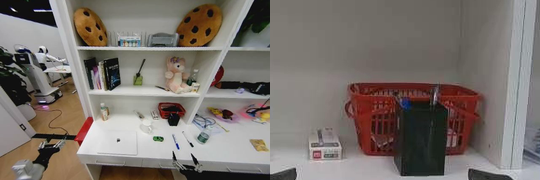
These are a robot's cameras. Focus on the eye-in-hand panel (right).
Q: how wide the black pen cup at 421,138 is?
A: ~3.0 in
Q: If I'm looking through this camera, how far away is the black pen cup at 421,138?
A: ~22.3 in
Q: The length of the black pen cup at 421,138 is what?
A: ~5.3 in
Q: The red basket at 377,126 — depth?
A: ~25.6 in
